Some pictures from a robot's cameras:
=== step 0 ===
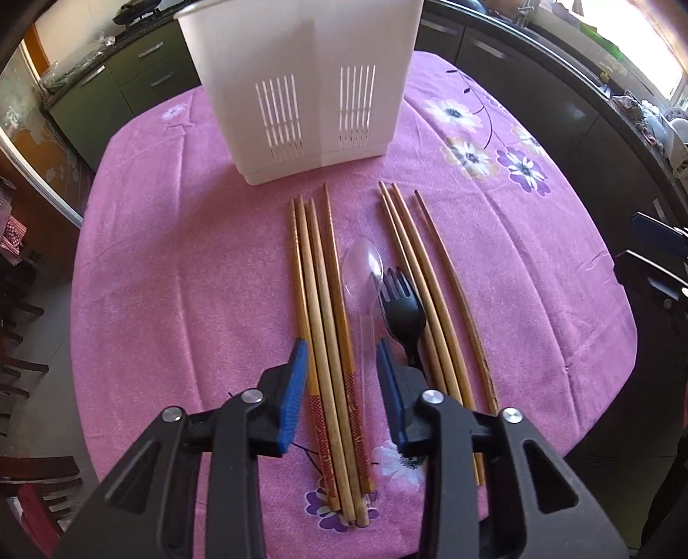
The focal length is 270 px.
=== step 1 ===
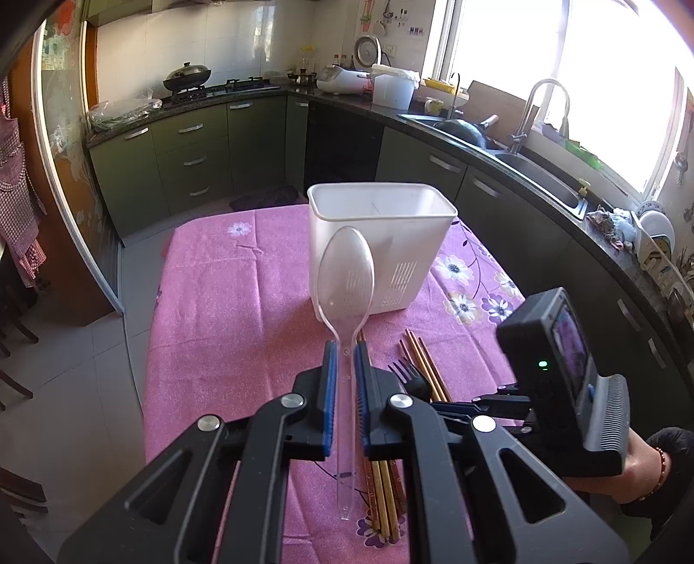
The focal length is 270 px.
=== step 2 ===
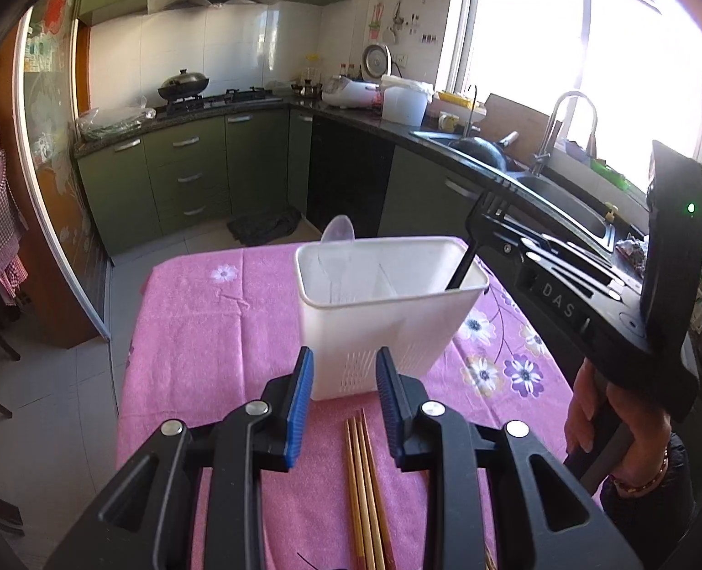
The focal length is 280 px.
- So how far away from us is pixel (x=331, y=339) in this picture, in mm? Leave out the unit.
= 190
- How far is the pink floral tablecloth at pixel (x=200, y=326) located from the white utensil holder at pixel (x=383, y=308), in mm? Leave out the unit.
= 257
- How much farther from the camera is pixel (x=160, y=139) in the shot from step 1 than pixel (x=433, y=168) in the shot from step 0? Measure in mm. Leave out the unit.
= 854
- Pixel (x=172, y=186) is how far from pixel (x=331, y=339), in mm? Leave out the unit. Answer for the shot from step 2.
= 1598
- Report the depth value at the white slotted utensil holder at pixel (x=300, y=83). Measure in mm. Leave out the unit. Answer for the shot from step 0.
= 131
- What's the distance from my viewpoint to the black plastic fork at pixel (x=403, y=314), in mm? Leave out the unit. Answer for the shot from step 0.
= 165
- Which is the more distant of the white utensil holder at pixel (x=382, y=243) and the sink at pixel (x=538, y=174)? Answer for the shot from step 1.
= sink
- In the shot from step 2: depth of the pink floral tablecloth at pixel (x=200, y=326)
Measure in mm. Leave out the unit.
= 318
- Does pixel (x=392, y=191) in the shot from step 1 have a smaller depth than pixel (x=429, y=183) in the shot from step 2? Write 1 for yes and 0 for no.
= 1
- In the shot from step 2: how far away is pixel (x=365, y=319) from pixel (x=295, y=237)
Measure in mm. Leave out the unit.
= 1587
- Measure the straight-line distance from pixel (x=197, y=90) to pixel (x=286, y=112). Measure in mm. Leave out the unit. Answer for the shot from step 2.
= 565
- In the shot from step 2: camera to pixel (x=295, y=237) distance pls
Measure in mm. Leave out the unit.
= 1695
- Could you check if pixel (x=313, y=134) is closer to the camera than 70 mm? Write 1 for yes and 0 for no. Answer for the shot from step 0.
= 0
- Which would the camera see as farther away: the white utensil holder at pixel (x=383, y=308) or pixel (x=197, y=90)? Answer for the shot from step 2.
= pixel (x=197, y=90)
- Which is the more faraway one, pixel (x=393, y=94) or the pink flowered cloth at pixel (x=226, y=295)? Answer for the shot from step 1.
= pixel (x=393, y=94)
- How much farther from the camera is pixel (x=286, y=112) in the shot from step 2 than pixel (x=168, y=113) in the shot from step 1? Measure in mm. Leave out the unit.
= 407
